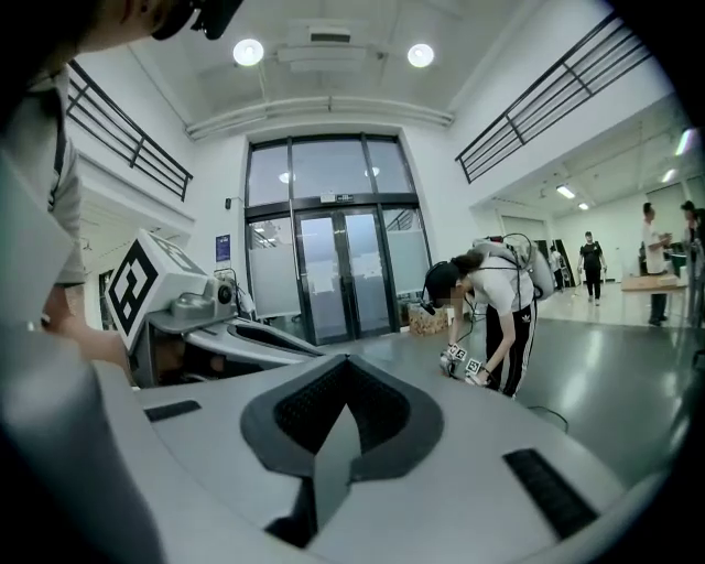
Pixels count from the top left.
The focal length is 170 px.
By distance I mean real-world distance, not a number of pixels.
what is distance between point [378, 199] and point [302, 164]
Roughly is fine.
1.8 meters
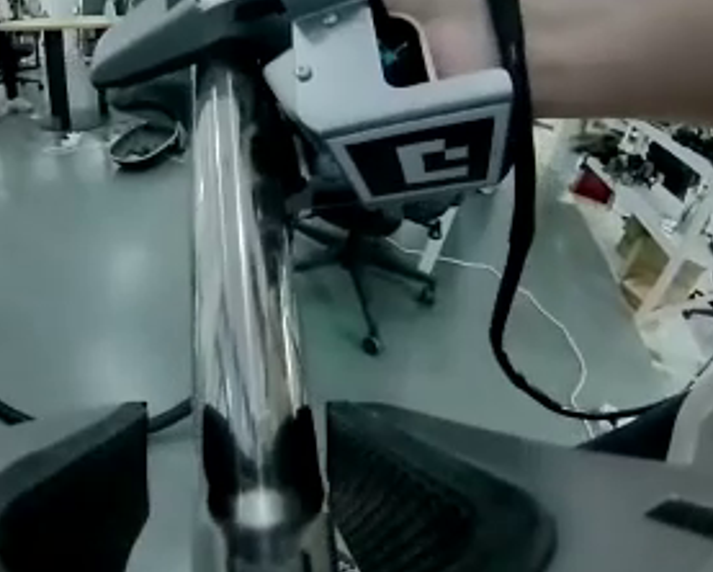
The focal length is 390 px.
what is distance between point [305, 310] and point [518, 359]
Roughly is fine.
0.8 meters
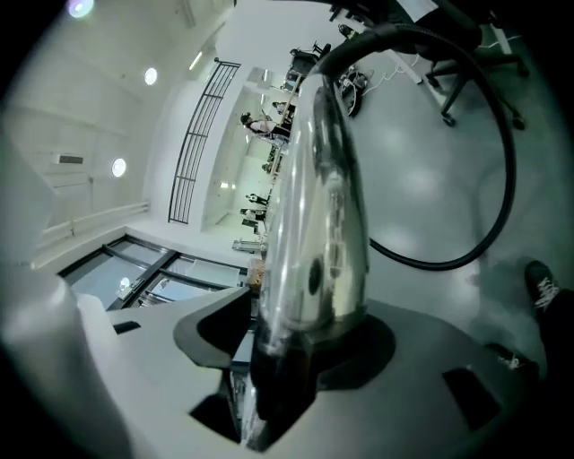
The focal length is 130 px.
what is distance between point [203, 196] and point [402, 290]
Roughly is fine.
5.1 meters
